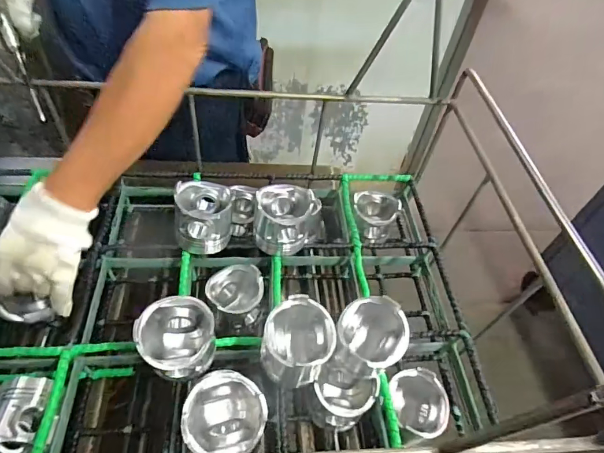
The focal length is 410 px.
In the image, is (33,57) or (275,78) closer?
(33,57)

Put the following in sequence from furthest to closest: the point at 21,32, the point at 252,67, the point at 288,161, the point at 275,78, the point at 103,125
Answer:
the point at 288,161 > the point at 275,78 > the point at 252,67 > the point at 21,32 > the point at 103,125

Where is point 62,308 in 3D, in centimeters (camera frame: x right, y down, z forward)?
(-31.2, 10.7, 53.3)

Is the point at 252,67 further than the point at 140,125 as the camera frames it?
Yes

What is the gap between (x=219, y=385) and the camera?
0.43 m

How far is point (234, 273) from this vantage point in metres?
0.63

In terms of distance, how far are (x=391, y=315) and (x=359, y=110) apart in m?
0.96

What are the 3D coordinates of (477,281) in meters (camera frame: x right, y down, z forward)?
(0.748, 0.232, 1.739)

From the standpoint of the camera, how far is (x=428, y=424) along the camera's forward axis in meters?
0.52

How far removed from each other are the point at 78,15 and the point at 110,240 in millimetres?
338

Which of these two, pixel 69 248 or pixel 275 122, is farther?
pixel 275 122

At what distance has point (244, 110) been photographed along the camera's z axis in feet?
2.53

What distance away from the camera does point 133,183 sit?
28.21 inches

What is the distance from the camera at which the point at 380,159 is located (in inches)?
57.88

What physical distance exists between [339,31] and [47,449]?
1102mm

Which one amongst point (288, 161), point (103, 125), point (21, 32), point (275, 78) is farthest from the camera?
point (288, 161)

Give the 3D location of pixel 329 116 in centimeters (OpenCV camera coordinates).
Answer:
(8.9, -35.5, 131.6)

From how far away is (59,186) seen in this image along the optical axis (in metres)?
0.48

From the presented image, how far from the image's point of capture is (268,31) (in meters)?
1.11

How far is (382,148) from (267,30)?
56.7 centimetres

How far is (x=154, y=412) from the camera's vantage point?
1.883 feet

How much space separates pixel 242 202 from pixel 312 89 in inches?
25.04

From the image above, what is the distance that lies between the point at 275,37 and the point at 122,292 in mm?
809
